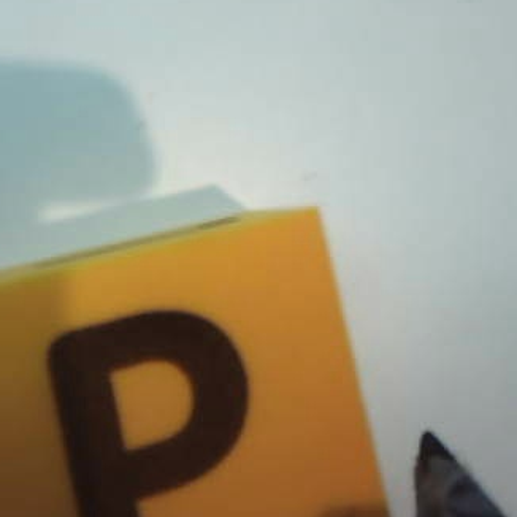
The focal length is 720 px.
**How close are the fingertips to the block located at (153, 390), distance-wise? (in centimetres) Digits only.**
1.6

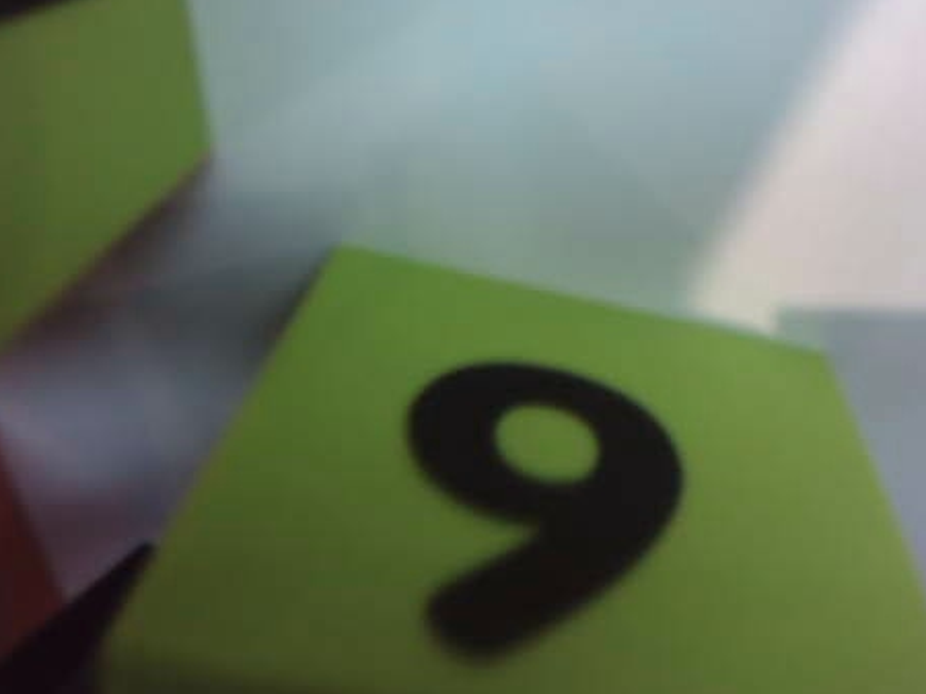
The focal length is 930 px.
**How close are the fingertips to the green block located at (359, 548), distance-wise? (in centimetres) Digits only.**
3.9

